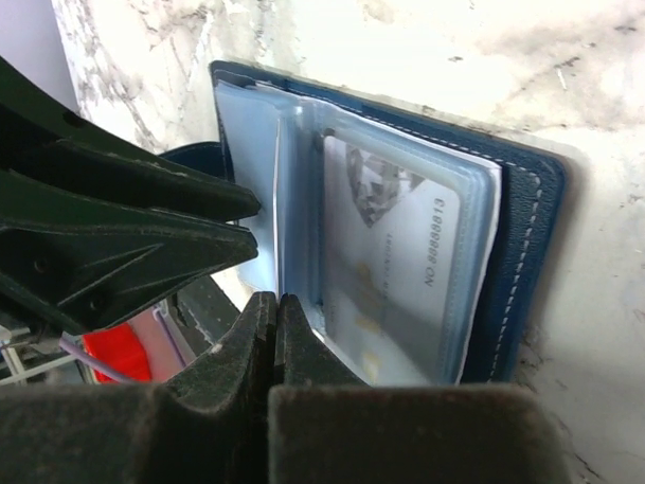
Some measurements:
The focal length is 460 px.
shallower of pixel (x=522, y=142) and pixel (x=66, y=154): pixel (x=522, y=142)
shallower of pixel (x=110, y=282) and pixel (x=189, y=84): pixel (x=110, y=282)
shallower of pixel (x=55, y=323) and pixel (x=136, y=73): pixel (x=55, y=323)
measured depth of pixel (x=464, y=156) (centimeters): 10.3
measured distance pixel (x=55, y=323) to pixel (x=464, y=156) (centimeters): 16.8
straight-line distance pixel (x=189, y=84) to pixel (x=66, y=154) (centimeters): 9.4
